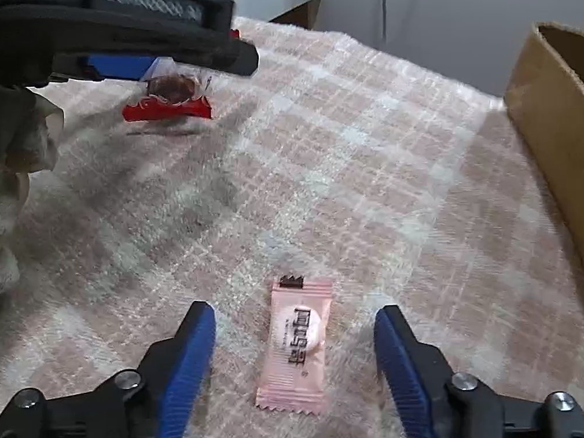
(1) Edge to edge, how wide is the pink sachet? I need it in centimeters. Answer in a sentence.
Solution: I'd estimate 1.9 centimetres.
